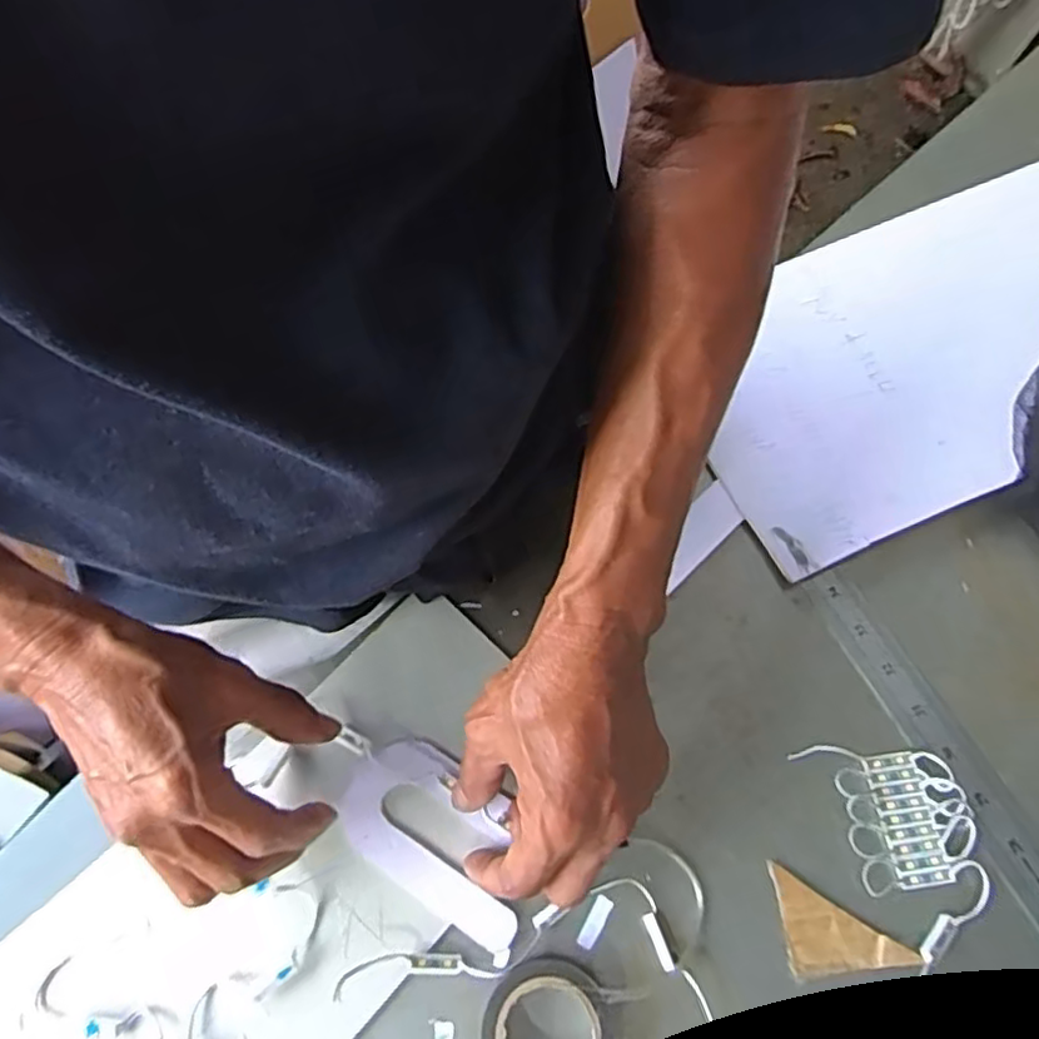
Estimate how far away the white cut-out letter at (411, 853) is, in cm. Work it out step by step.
Edges: (342, 793), (518, 927)
Actual size: about 11.4 cm
Size in pixels = sqrt((518 - 342)^2 + (927 - 793)^2) = 221 px
Focal length: about 760 px
Distance = focal length * actual size / size in pixels = 760 * 11.4 / 221 = 39.2 cm
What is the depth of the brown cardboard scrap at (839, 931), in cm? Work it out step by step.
Edges: (767, 863), (923, 963)
Actual size: about 9.2 cm
Size in pixels = sqrt((923 - 767)^2 + (963 - 863)^2) = 185 px
Distance = focal length * actual size / size in pixels = 760 * 9.2 / 185 = 37.8 cm
